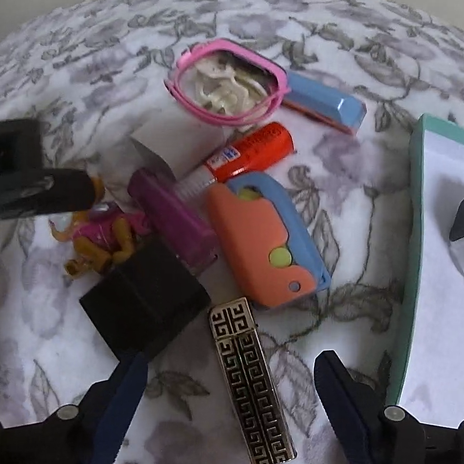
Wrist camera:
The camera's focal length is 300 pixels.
> If you push the blue bar at x=324, y=103 toward the centre of the photo, on which side of it are you, right or left?
Right.
> If a cloth is pulled across the picture starting from the left edge, which gets covered first: the blue bar at x=324, y=103 or the red tube?
The red tube.
> Plotting raw top-origin pixel (x, y) centers on a standard y-up chart, which point sits nearer the chart's top, the blue bar at x=324, y=103 or the orange-and-blue toy?
The orange-and-blue toy.
> Is a leftward sweep from the image centre the one that risks meeting the black box at x=145, y=301?
Yes.
> Should someone behind the camera, looking the same way, grab the teal-rimmed white tray at x=416, y=224 with their left or right hand to avoid reaching across their body?
Right.
> To centre the teal-rimmed white tray at x=416, y=224 in the shot, which way should the camera pan, left or right?
Right.
